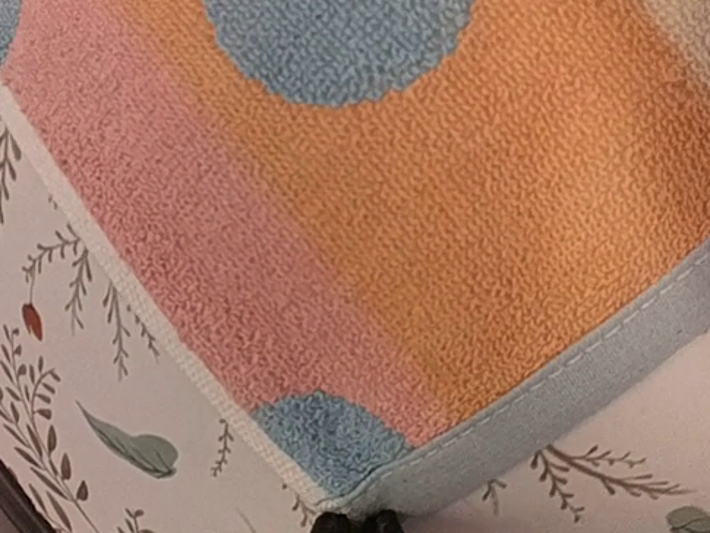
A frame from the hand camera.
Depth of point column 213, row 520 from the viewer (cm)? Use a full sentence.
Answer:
Point column 213, row 520 is at a depth of 10.3 cm.
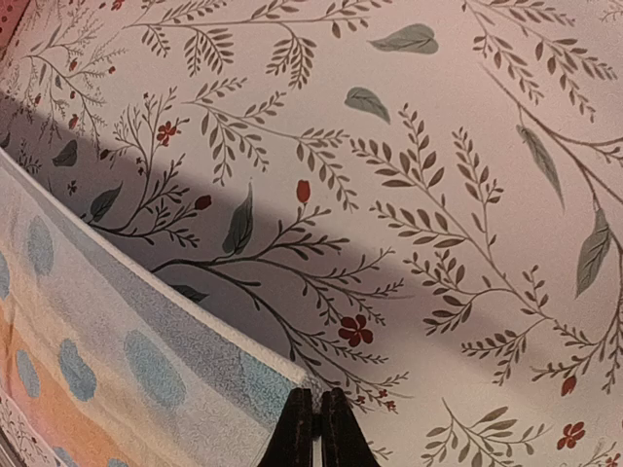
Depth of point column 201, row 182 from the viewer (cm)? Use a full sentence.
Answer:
Point column 201, row 182 is at a depth of 15.5 cm.
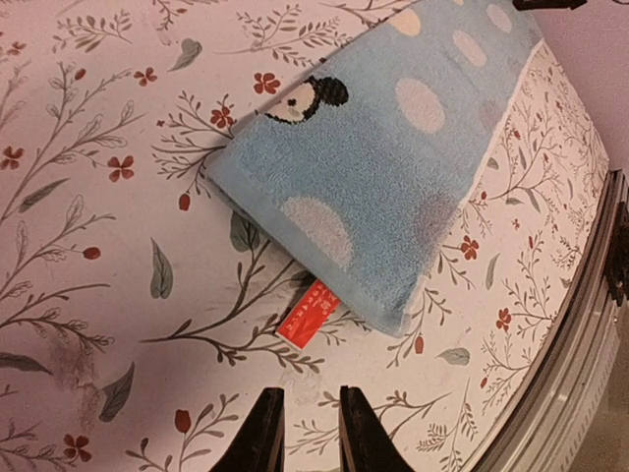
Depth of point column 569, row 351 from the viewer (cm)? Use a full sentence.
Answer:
Point column 569, row 351 is at a depth of 24.8 cm.
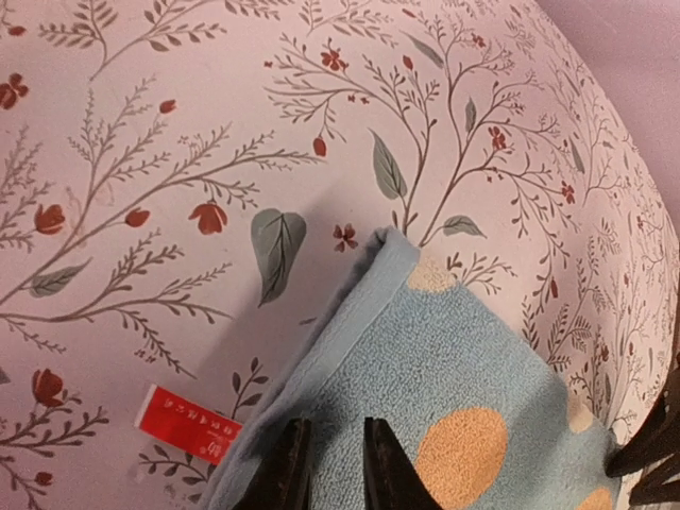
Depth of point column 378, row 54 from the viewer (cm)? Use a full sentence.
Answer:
Point column 378, row 54 is at a depth of 16.9 cm.
